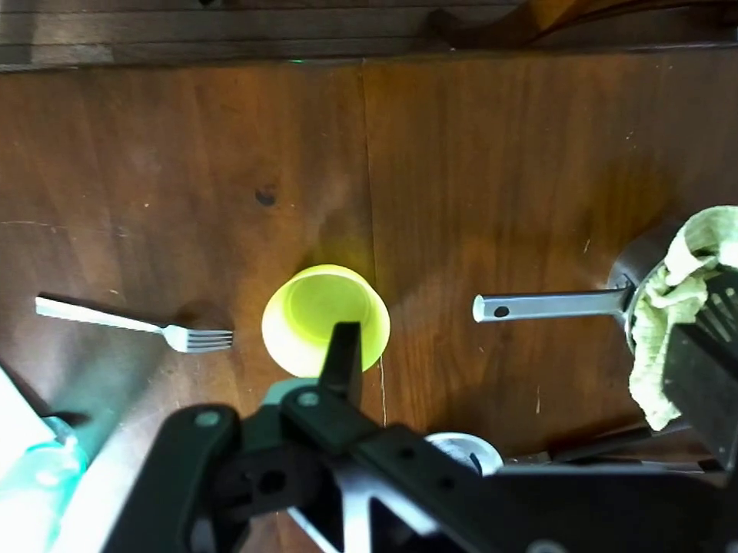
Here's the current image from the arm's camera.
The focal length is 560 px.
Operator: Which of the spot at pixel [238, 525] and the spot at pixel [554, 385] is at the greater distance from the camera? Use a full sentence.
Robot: When the spot at pixel [238, 525] and the spot at pixel [554, 385] are compared by camera distance, the farther is the spot at pixel [554, 385].
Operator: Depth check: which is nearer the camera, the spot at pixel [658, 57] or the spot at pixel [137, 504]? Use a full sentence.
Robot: Comparing the spot at pixel [658, 57] with the spot at pixel [137, 504], the nearer to the camera is the spot at pixel [137, 504].
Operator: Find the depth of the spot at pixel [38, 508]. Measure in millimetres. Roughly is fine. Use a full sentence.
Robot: Along the camera's viewing axis, the spot at pixel [38, 508] is 569 mm out.
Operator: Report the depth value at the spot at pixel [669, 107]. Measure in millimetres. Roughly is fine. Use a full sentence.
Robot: Relative to the camera, the spot at pixel [669, 107] sits at a depth of 513 mm.
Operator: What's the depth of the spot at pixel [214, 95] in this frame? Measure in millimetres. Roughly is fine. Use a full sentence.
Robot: The spot at pixel [214, 95] lies at roughly 499 mm from the camera.
